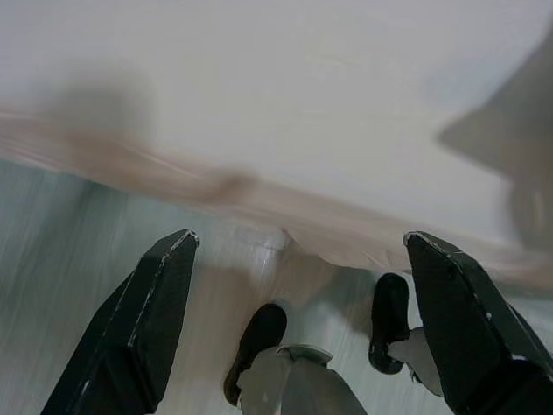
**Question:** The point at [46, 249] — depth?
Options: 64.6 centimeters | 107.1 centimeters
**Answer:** 64.6 centimeters

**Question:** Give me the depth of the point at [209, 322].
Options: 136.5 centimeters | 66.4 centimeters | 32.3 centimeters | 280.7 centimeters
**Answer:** 66.4 centimeters

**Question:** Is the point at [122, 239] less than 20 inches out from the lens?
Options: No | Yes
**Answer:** No

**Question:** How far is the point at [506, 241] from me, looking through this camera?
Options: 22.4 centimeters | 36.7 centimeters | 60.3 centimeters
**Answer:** 22.4 centimeters

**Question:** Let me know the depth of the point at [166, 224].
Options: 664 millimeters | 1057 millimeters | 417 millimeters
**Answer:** 664 millimeters

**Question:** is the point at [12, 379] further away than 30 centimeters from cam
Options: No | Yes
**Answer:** Yes

